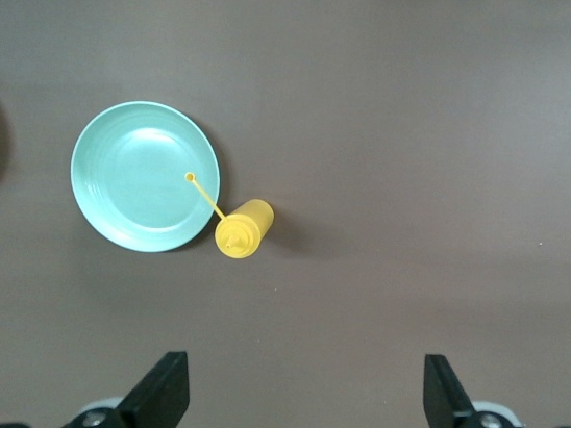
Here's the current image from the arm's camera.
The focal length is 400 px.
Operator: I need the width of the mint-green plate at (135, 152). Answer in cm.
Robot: 19.7 cm
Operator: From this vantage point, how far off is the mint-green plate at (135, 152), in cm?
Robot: 54.4 cm
